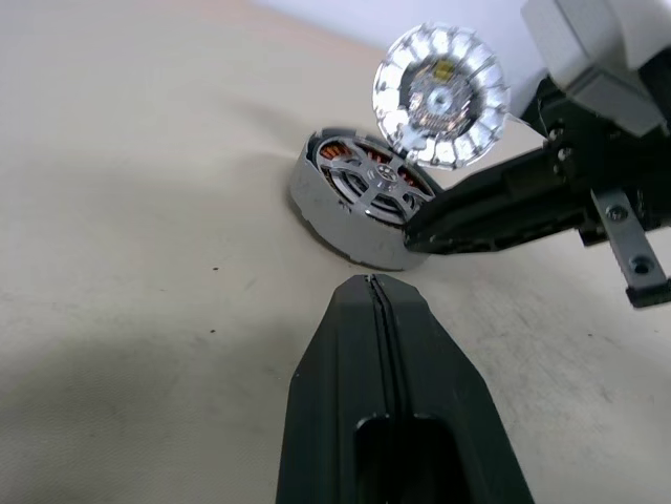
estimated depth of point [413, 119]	20.8 cm.
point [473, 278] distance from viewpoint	22.8 cm.
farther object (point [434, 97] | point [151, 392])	Point [434, 97].
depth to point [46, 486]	9.4 cm.
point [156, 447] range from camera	10.8 cm.
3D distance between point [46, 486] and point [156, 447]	2.4 cm.
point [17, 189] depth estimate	15.1 cm.
